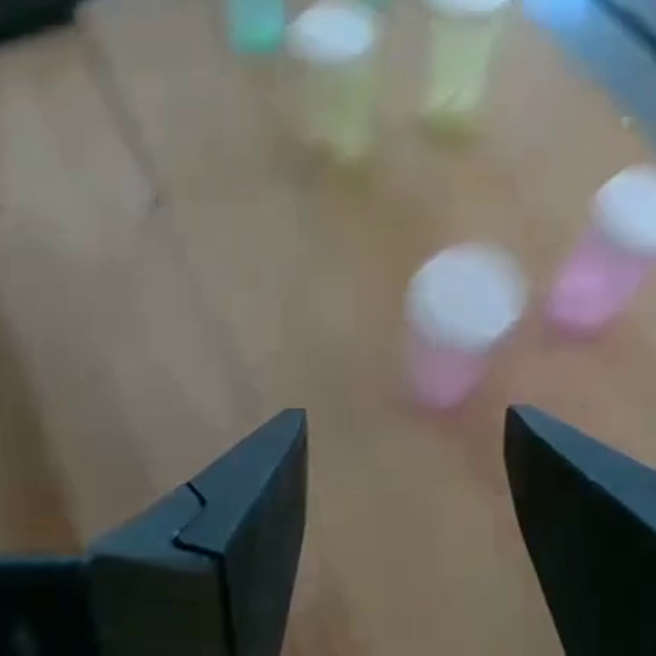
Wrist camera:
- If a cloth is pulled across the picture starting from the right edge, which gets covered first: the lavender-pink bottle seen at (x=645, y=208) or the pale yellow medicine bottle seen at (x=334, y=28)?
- the lavender-pink bottle
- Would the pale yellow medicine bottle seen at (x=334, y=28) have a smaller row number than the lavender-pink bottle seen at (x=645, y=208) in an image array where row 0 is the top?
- yes
